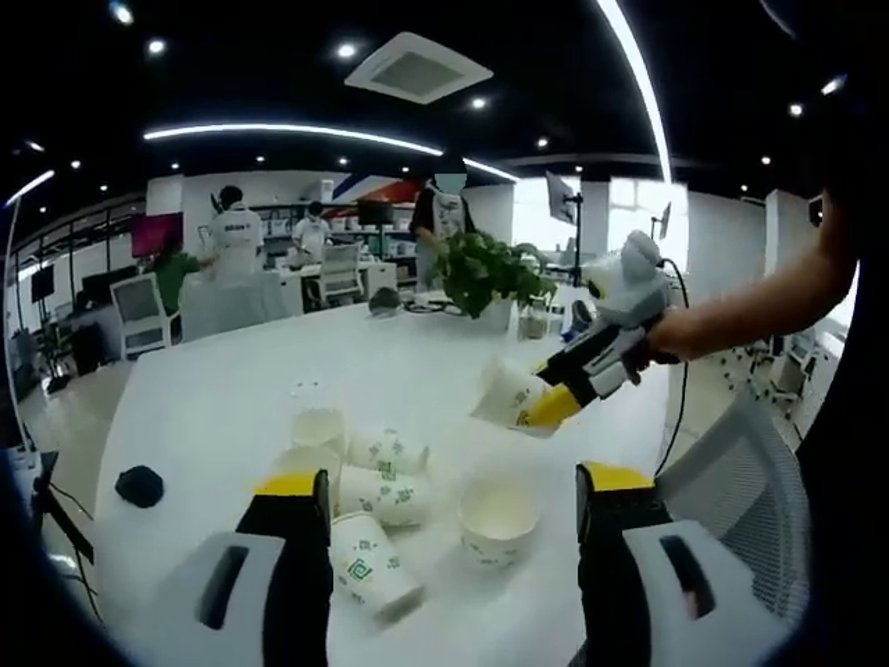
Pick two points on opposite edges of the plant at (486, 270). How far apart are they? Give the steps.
Physical span ≈ 31.3 cm
Endpoints: (443, 282), (541, 255)
Apparent span = √((541 - 443)² + (282 - 255)²) = 102 px
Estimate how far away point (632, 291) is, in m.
0.223
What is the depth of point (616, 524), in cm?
6.2
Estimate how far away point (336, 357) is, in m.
0.698
